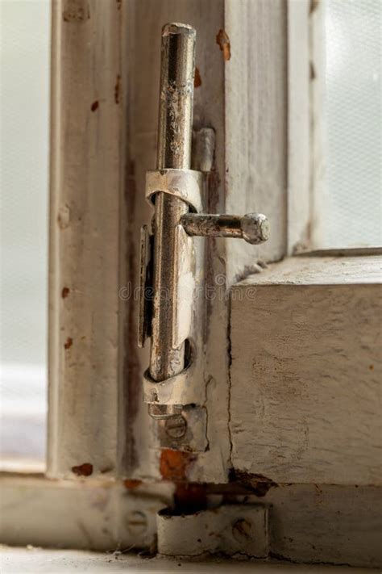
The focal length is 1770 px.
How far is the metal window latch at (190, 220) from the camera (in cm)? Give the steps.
Opposite edges: (190, 25), (157, 420)
True size ~ 10.6 cm
Apparent size = sqrt((190 - 157)**2 + (420 - 25)**2) = 396 px
Distance = focal length * true size / apparent size = 1770 * 10.6 / 396 = 47.4 cm
